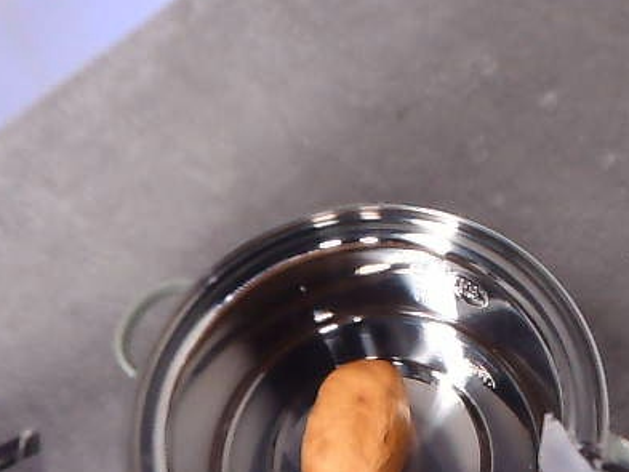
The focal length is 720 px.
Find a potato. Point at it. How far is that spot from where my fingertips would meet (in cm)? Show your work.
Where the fingertips would meet: at (300, 452), depth ≈ 13.4 cm
Potato: at (357, 436), depth ≈ 37.6 cm
Forward = object depth − fingertip depth = 37.6 − 13.4 = 24.2 cm
Right of the fingertips ≈ 3.0 cm
Down from the fingertips ≈ 3.9 cm
Straight-line distance = √(forward² + right² + down²) = √(24.2² + 3.0² + 3.9²) = 24.7 cm
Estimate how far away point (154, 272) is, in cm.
60.7
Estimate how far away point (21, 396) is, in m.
0.57
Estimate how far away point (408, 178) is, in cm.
59.5
